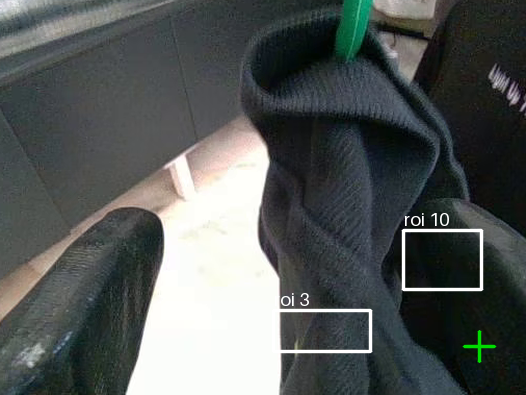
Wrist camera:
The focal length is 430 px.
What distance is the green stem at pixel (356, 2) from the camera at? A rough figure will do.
0.07 metres
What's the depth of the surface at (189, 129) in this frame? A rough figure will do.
1.04 metres
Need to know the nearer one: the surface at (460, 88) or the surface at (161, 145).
the surface at (460, 88)
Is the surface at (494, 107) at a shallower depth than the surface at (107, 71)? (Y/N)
Y
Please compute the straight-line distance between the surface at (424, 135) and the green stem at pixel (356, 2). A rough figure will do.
0.03 metres
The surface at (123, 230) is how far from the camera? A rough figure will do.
0.08 metres
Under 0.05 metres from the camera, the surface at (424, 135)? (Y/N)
N
